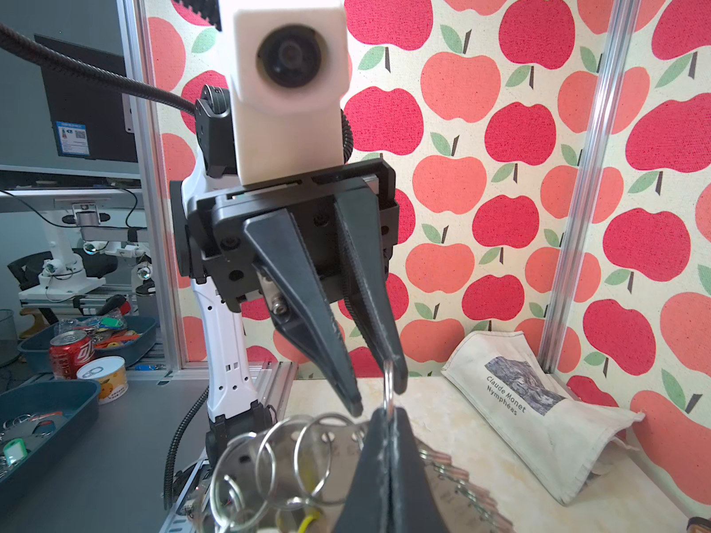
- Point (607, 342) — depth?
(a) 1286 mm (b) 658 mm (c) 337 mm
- (b) 658 mm
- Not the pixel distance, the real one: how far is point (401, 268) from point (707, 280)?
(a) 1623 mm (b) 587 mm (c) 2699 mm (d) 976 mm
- (b) 587 mm
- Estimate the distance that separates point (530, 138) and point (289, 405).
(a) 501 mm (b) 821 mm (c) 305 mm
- (b) 821 mm
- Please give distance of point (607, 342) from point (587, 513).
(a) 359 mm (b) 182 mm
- (a) 359 mm
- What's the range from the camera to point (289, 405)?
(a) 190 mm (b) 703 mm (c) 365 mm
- (b) 703 mm
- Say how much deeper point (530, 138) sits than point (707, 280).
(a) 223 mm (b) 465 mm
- (a) 223 mm
